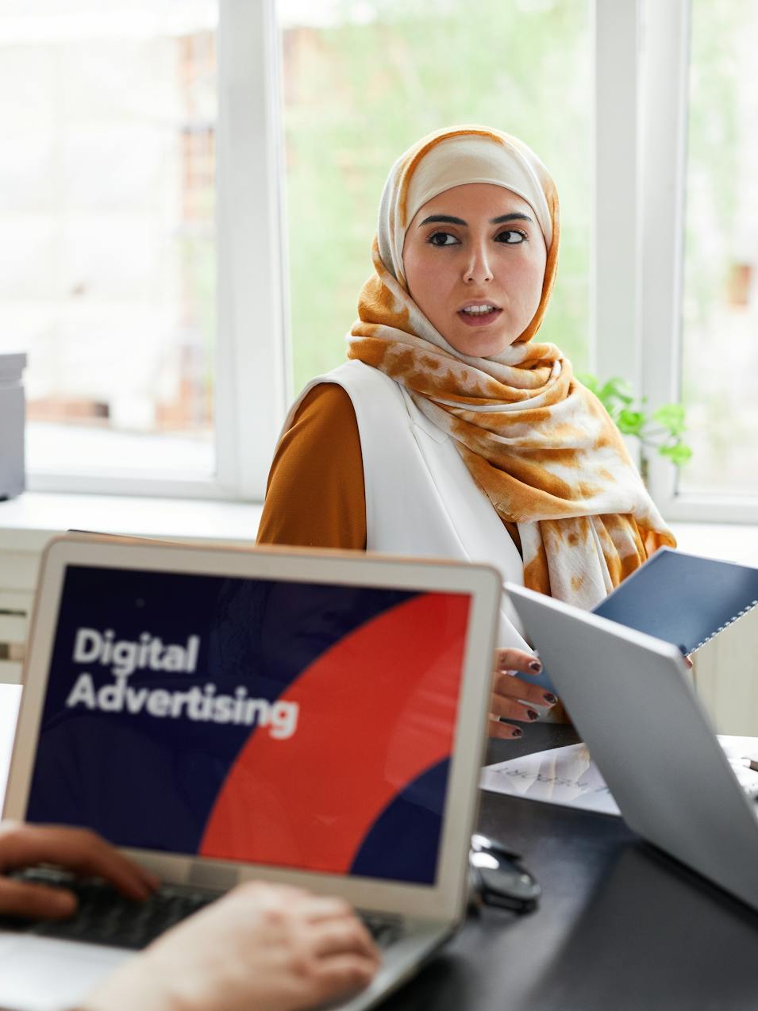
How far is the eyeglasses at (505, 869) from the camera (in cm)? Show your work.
Edge pixels: (477, 833), (477, 909)
Physical size ~ 5.2 cm
Apparent size = 909 - 833 = 76 px
Focal length ~ 1410 px
Depth = focal length * physical size / apparent size = 1410 * 5.2 / 76 = 96.5 cm
